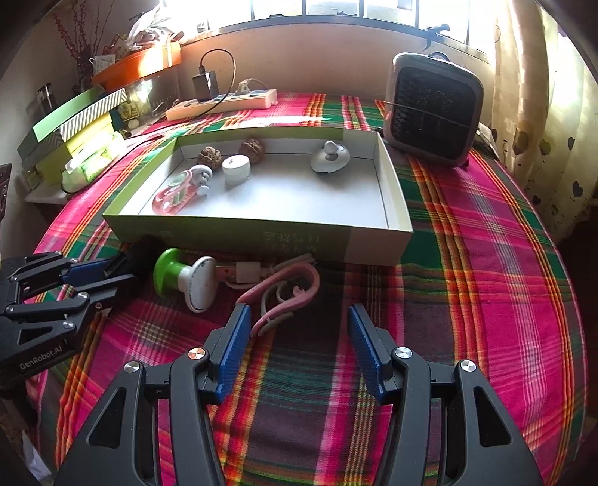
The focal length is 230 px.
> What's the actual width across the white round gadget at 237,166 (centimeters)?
Probably around 2.6 cm.
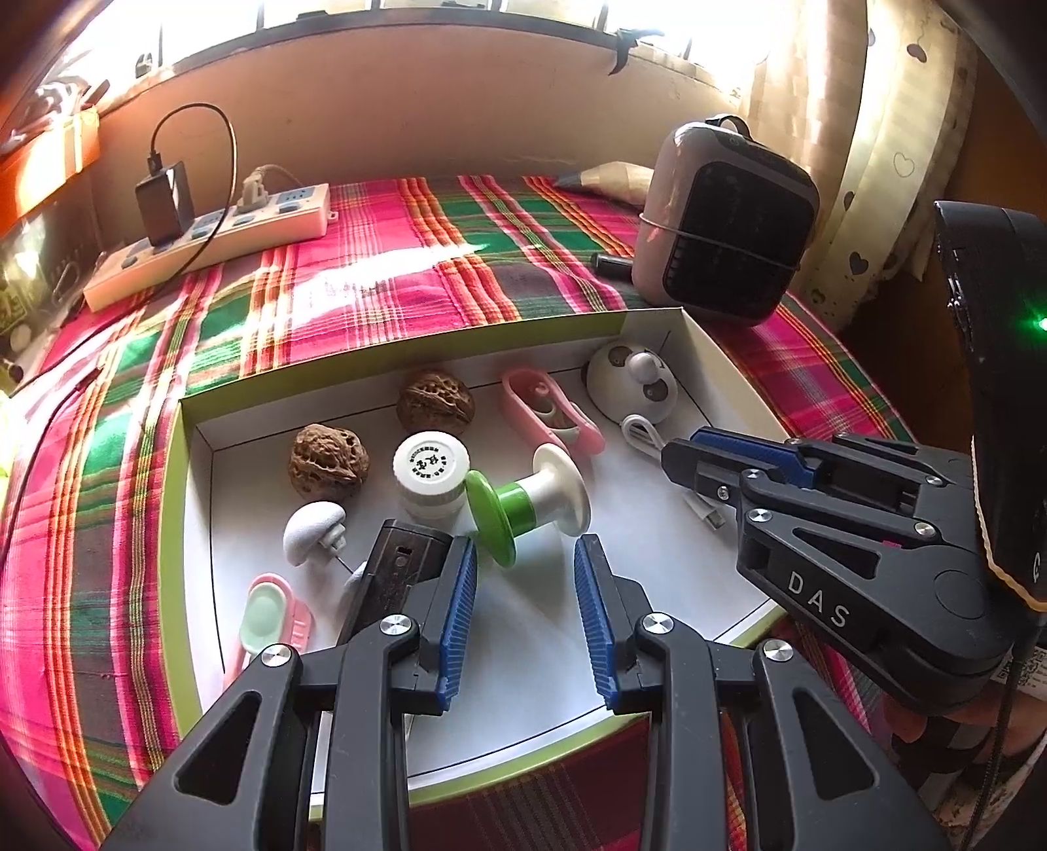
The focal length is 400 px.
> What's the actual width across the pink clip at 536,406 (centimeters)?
Probably around 2.4 cm.
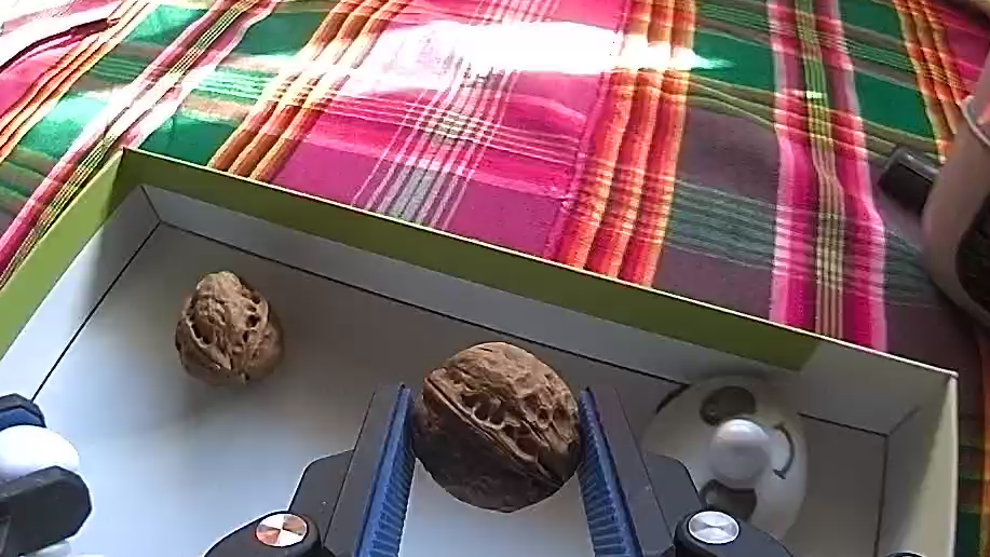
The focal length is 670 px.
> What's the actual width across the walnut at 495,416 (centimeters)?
Probably around 2.8 cm.
